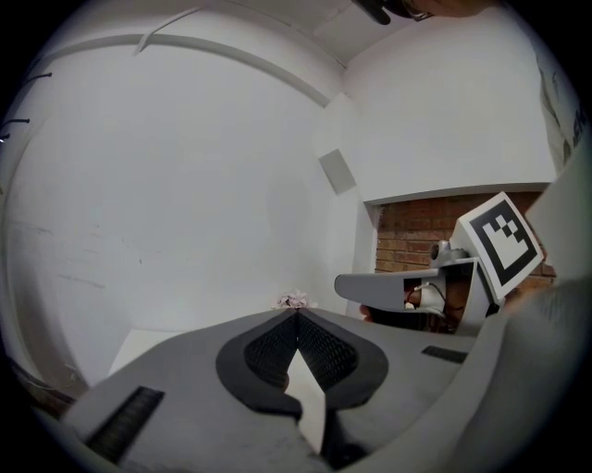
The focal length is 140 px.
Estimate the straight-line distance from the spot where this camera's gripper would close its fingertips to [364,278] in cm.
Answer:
5.6

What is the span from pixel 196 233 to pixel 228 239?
0.124m

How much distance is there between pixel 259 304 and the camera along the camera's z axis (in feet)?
1.880

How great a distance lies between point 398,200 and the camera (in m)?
0.628

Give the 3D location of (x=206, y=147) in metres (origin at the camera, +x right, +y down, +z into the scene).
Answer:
(-0.369, -0.362, 0.455)

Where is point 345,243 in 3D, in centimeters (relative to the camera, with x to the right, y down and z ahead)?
(26.8, 4.4, 74.6)

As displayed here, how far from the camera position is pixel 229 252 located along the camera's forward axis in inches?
20.28

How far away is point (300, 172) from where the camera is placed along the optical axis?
2.310 ft

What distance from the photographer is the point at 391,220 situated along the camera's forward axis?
741mm

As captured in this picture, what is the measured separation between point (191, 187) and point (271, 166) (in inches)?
14.06

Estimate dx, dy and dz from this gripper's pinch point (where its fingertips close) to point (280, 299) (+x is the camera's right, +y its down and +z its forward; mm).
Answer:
(-73, 206, 419)

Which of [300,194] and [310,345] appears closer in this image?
[310,345]

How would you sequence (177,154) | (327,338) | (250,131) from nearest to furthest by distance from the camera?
(327,338) < (177,154) < (250,131)

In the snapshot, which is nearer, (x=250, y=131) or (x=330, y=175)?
(x=250, y=131)

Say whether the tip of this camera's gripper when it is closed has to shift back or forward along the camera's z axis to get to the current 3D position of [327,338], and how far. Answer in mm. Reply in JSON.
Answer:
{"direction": "back", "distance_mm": 41}

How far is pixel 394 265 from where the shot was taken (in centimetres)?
68.6

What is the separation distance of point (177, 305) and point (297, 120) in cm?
110.0

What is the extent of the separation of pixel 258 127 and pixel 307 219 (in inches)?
20.92

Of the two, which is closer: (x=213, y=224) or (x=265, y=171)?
(x=213, y=224)

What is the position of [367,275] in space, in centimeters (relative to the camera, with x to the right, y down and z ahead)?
(6.4, 3.7, 11.6)

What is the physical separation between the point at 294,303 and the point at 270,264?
0.197 meters

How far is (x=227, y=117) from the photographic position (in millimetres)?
489

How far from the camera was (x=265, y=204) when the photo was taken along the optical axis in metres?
0.601

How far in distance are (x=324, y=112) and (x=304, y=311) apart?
1.212 metres

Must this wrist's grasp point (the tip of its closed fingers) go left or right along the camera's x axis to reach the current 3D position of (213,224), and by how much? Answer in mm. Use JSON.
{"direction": "left", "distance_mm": 326}

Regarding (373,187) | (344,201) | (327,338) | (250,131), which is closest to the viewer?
(327,338)

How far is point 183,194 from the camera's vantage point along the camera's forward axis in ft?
1.379
